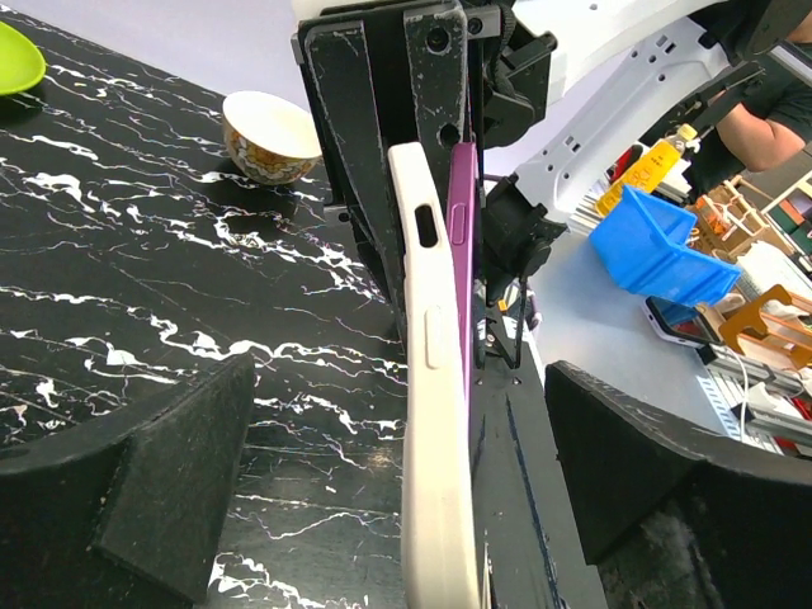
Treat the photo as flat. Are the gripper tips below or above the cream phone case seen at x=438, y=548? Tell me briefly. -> In the photo, the gripper tips are above the cream phone case seen at x=438, y=548.
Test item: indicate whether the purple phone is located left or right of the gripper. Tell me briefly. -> To bring the tool in line with the purple phone, nudge it right.
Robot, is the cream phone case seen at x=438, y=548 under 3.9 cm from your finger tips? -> no
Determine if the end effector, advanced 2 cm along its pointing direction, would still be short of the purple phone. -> yes
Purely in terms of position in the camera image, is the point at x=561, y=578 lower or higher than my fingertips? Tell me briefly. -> In the camera image, the point at x=561, y=578 appears lower than the fingertips.
